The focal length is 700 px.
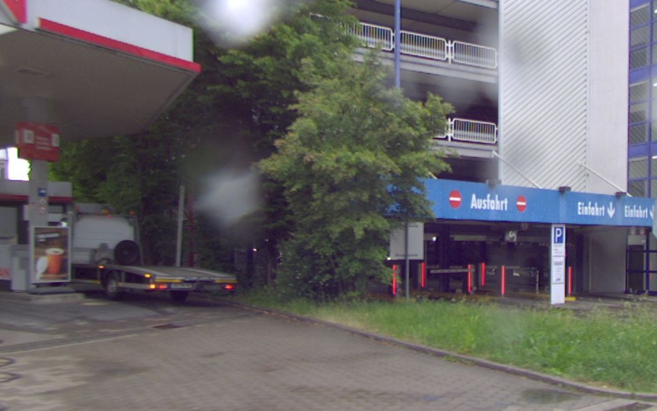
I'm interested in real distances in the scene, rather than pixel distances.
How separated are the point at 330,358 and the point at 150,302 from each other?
8.31 m

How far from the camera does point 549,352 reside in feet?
26.9

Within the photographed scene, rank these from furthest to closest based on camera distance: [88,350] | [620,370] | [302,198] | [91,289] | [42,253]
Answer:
[91,289] > [42,253] > [302,198] > [88,350] > [620,370]

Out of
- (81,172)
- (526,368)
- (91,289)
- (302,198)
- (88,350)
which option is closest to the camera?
(526,368)

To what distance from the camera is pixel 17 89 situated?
16.5 metres

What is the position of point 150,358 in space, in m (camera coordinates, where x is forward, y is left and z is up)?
(8.93, 2.22, -1.87)

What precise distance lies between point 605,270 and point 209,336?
23051 millimetres

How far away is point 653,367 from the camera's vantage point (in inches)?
298

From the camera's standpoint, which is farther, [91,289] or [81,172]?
[81,172]

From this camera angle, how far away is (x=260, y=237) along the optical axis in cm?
2018

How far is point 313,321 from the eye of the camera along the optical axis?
12914mm

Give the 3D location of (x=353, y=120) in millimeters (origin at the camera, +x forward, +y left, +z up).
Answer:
(17480, -646, 2007)

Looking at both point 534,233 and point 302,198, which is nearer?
point 302,198

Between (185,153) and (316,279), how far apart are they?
6447 millimetres

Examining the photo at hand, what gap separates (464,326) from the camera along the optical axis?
1018 cm

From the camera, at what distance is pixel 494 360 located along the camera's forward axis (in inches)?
336

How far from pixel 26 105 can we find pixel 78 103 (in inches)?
48.1

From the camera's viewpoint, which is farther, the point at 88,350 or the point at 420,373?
the point at 88,350

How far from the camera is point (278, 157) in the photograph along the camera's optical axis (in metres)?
15.0

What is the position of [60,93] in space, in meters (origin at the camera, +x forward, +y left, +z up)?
(17.05, 6.14, 2.44)

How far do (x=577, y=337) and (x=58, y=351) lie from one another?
271 inches

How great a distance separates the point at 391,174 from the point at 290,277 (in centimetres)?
434

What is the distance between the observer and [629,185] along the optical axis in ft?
92.9
